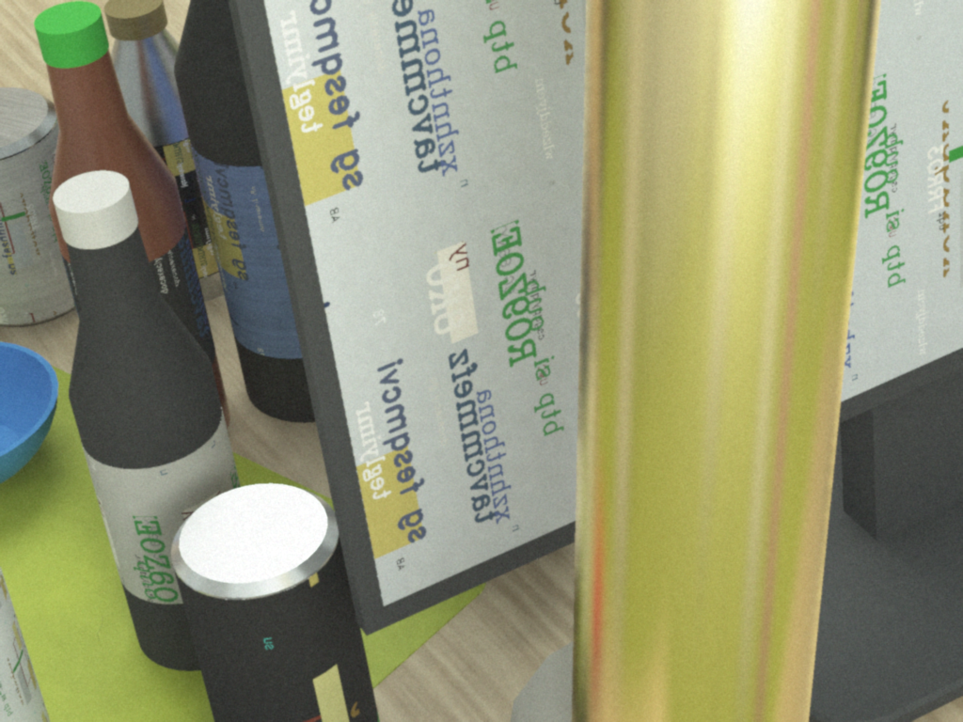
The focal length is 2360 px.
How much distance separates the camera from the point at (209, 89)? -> 106.4 cm.
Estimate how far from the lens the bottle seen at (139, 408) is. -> 95.1 cm.
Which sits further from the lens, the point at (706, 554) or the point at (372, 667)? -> The point at (372, 667).
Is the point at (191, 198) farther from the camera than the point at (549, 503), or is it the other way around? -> The point at (191, 198).
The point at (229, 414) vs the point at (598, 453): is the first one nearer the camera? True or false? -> False.
